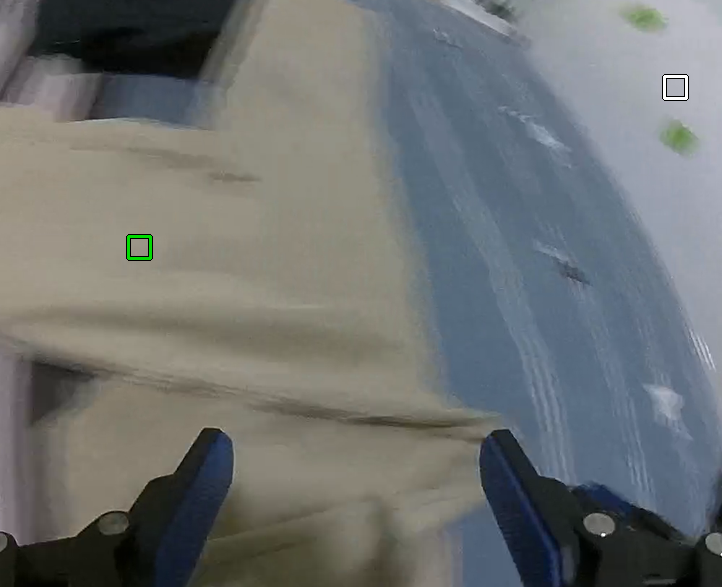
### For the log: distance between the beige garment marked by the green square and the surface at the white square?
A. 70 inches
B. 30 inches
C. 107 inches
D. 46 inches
D.

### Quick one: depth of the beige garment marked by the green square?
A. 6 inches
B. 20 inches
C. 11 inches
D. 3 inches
C.

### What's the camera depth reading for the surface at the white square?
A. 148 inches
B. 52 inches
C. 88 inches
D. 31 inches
D.

